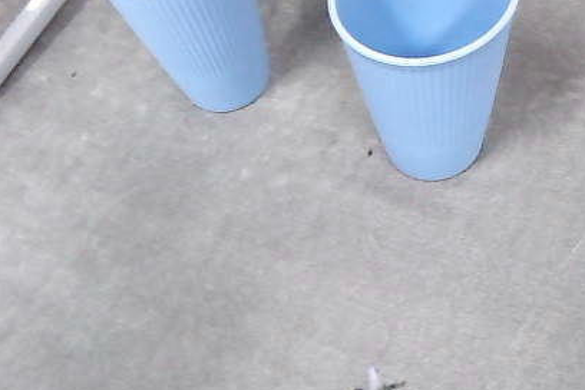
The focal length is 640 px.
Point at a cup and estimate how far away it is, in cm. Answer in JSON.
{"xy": [422, 10], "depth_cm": 32.3}
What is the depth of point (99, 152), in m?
0.41
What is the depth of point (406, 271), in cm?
34.5
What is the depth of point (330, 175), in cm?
37.7
